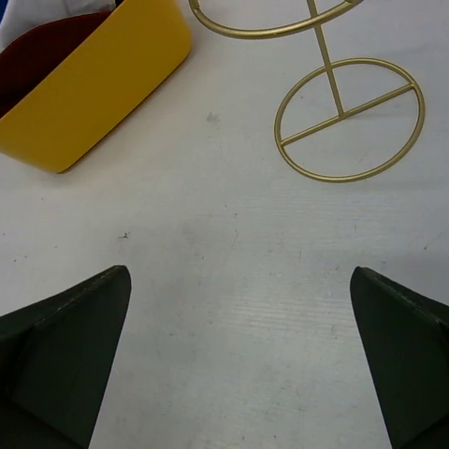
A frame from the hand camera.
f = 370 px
### What's the distance from the claw tips to the yellow plastic basket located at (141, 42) in inches? Number only.
14.7

